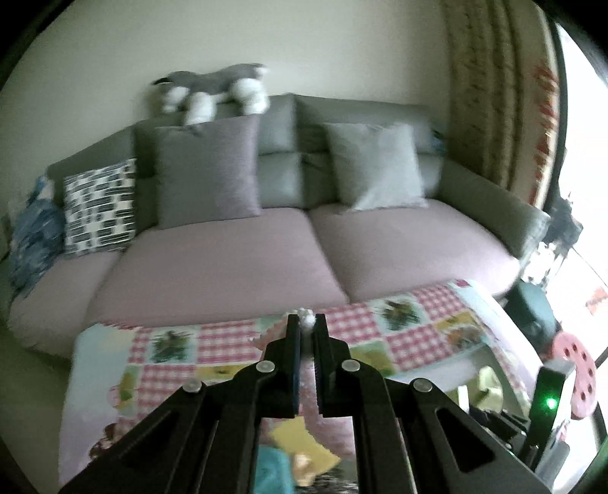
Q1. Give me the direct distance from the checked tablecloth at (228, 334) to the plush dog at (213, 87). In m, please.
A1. 1.015m.

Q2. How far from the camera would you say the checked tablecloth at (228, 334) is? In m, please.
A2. 0.437m.

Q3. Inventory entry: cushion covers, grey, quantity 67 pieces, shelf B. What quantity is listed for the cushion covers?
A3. 67 pieces

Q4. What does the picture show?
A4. A living room with a sofa holding cushions and a plush toy, behind a table with a patterned cloth, seen past a dark gripper.

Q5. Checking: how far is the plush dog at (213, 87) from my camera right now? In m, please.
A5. 0.772m.

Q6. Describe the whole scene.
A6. A sofa with pinkish seats and a grey-green back stands against a pale wall, with several cushions on it and a grey and white plush toy on top of its back. In front is a table with a red and white checked, patterned cloth and a few items on it, partly hidden by a black gripper. A patterned curtain hangs beside a bright opening on the right.

